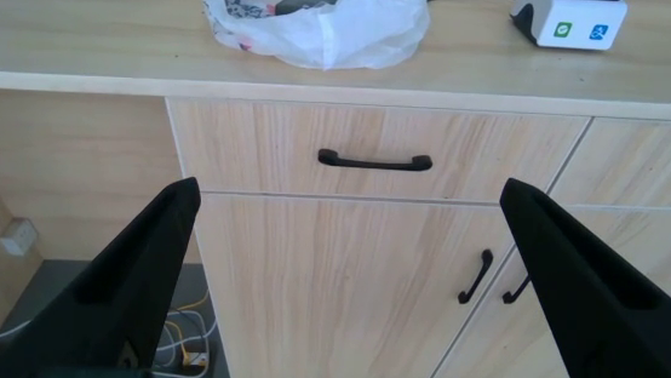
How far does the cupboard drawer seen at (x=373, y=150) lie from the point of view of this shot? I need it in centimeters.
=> 46.3
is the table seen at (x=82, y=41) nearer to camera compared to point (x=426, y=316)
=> yes
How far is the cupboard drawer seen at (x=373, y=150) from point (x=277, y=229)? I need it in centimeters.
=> 17.7
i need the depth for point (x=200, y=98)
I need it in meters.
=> 0.414
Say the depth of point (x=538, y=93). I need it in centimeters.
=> 43.3
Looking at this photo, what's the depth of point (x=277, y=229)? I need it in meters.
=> 0.546
